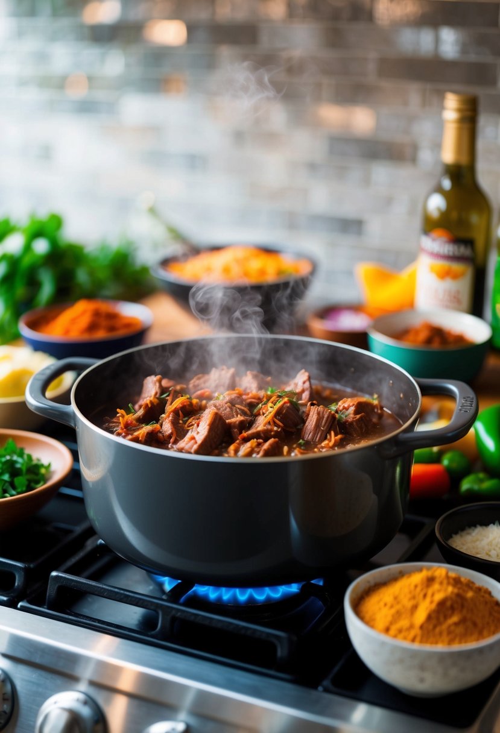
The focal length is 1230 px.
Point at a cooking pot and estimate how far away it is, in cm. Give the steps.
Pixel: (245, 492)
Edges: (81, 463), (458, 437)
Size in pixels = sqrt((458 - 81)^2 + (463 - 437)^2) = 378 px
Actual size: about 30.2 cm
Depth = focal length * actual size / size in pixels = 1230 * 30.2 / 378 = 98.3 cm
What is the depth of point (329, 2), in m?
1.568
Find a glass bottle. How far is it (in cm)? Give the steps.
Pixel: (455, 219)
Edges: (450, 307), (461, 94)
Size in pixels = sqrt((461 - 450)^2 + (307 - 94)^2) = 213 px
Actual size: about 24.4 cm
Depth = focal length * actual size / size in pixels = 1230 * 24.4 / 213 = 140.9 cm
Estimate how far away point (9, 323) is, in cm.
156.9
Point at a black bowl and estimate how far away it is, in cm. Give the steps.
Pixel: (239, 298)
Edges: (160, 286), (299, 302)
Size in pixels = sqrt((299 - 160)^2 + (302 - 286)^2) = 140 px
Actual size: about 16.7 cm
Depth = focal length * actual size / size in pixels = 1230 * 16.7 / 140 = 146.7 cm
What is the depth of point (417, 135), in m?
1.577
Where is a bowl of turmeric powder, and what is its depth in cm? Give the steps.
Pixel: (87, 328)
Edges: (19, 331), (151, 323)
Size in pixels = sqrt((151 - 19)^2 + (331 - 323)^2) = 132 px
Actual size: about 15.5 cm
Depth = focal length * actual size / size in pixels = 1230 * 15.5 / 132 = 144.4 cm
